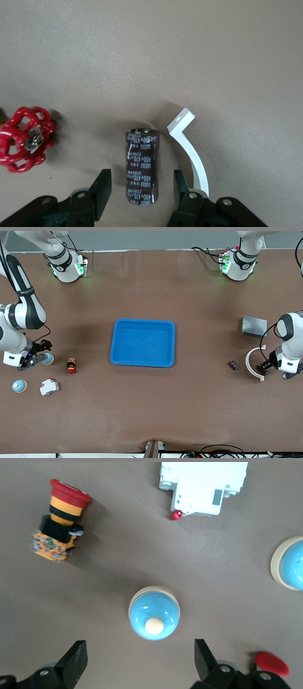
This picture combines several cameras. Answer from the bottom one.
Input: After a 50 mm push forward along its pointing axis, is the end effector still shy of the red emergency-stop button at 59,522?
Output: No.
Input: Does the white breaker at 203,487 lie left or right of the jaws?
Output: Right.
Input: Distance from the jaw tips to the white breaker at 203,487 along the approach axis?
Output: Approx. 21 mm.
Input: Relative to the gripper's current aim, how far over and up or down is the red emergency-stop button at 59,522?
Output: 83 mm to the left, 110 mm up.
